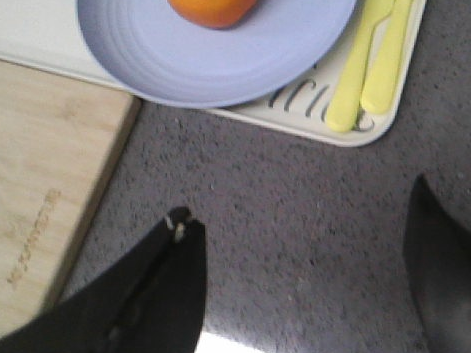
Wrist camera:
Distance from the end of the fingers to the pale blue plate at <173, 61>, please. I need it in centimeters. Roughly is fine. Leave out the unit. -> 30
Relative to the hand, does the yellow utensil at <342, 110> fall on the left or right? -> right
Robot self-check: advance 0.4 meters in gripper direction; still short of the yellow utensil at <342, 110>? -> no
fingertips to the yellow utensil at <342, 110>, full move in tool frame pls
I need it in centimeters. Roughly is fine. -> right: 3, down: 6 and forward: 23
